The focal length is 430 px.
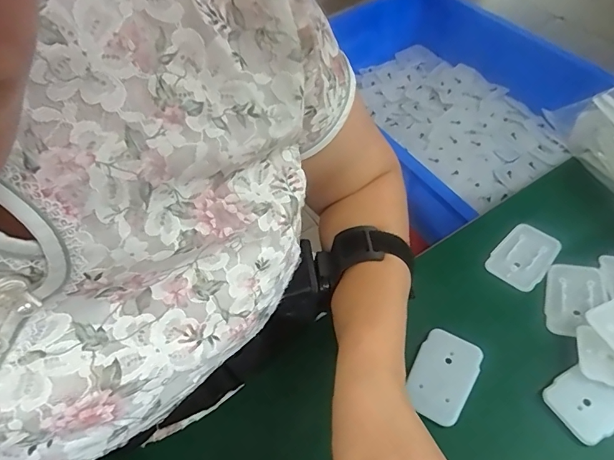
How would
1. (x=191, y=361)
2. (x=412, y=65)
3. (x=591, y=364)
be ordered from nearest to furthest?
(x=191, y=361) < (x=591, y=364) < (x=412, y=65)

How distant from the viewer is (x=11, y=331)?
0.626 feet

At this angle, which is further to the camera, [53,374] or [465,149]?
[465,149]

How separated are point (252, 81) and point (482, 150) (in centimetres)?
64.8

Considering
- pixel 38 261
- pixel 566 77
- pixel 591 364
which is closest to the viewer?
pixel 38 261

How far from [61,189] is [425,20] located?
3.061 ft

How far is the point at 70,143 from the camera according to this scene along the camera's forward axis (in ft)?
0.550

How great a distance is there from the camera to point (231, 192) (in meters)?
0.229

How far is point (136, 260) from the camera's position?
0.188m

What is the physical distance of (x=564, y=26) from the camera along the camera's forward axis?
1.563 metres

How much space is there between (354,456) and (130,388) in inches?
4.56

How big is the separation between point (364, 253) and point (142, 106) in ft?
0.577

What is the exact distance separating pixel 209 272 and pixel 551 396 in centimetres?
26.4

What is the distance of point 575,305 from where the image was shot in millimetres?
355

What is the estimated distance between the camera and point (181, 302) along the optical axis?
22.7cm

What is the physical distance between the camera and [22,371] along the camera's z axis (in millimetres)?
190

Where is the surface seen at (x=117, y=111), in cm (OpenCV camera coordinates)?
(-7.8, -4.9, 17.9)

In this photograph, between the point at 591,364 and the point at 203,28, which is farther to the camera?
the point at 591,364

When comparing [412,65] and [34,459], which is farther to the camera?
[412,65]

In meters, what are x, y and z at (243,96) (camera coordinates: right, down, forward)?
(-0.030, -0.062, 0.203)

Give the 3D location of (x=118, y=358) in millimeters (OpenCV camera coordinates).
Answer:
(-91, 62, 211)

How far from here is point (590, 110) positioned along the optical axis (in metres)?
0.416

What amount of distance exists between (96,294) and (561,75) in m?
0.802
